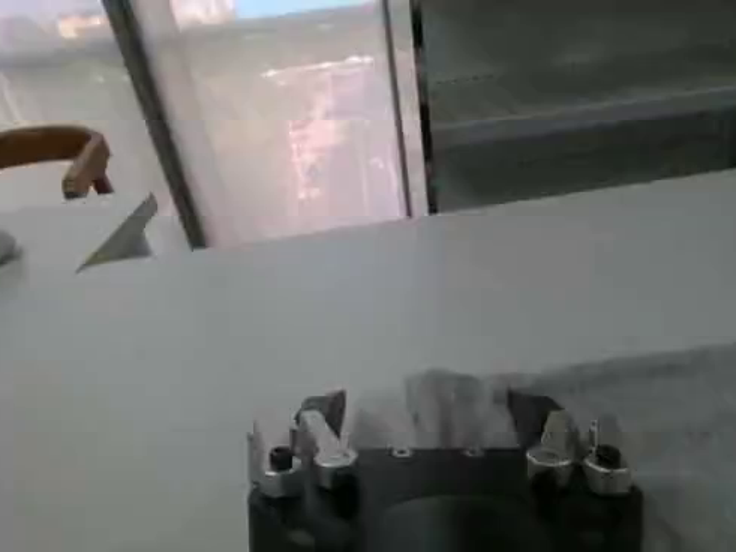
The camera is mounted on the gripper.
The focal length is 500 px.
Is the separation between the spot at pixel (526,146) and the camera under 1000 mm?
no
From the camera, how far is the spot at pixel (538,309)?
around 28.4 cm
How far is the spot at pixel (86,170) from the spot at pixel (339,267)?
around 97.3 cm
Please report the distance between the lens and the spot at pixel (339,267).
around 36.5 cm
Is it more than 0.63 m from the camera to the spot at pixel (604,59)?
yes
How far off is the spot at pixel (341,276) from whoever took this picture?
around 35.4 cm
